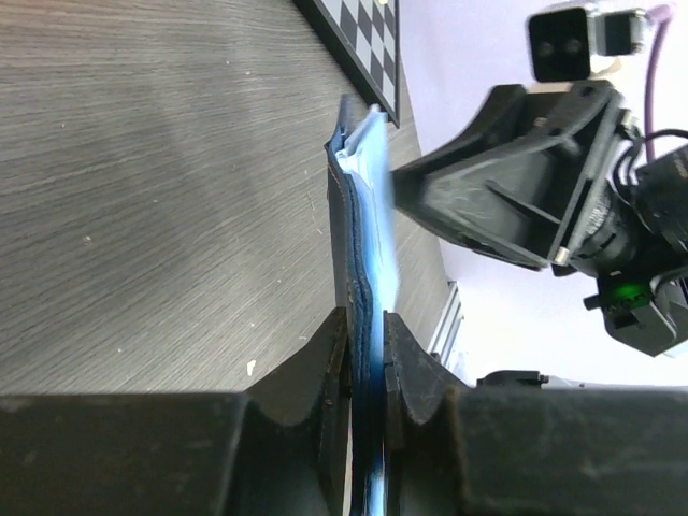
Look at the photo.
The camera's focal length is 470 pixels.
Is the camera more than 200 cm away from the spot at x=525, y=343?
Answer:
No
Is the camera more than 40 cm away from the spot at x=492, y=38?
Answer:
Yes
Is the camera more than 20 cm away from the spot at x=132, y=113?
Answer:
Yes
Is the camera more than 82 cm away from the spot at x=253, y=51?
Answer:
No
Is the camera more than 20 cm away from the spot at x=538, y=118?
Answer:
Yes
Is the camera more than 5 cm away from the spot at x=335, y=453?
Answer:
Yes
